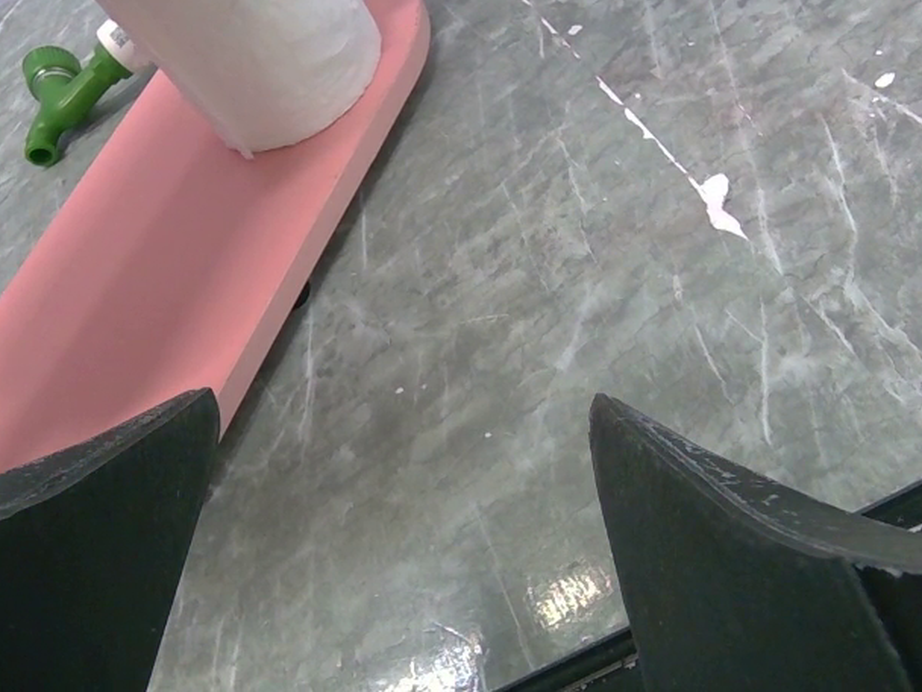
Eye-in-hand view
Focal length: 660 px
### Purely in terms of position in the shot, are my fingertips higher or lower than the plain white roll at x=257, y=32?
lower

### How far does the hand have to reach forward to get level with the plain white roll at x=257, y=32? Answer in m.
0.202

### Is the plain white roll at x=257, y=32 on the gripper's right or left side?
left

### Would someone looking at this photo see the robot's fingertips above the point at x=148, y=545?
yes

